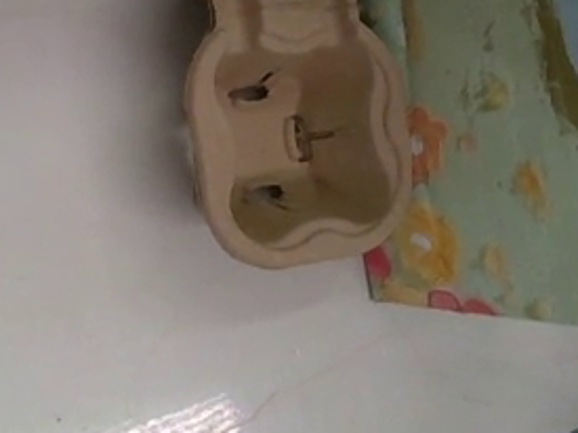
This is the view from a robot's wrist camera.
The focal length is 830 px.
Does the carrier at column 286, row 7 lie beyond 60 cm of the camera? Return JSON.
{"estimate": false}

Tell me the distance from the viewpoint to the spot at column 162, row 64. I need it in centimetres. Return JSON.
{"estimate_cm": 35.9}

